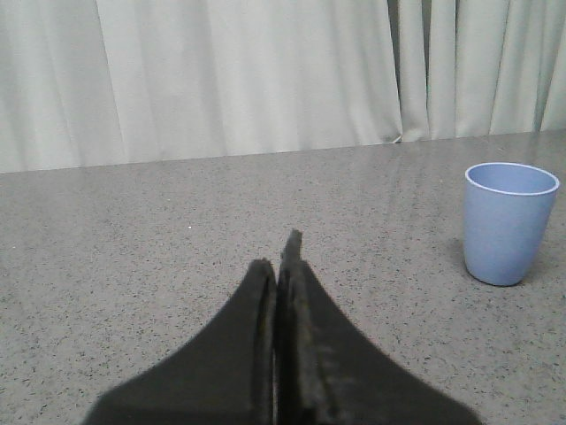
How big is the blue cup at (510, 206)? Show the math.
True size ≈ 12.0 cm
Edges: (509, 285), (512, 163)
Size in pixels = sqrt((512 - 509)^2 + (285 - 163)^2) = 122 px
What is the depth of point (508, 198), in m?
0.379
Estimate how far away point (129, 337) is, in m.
0.390
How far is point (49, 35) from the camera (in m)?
0.716
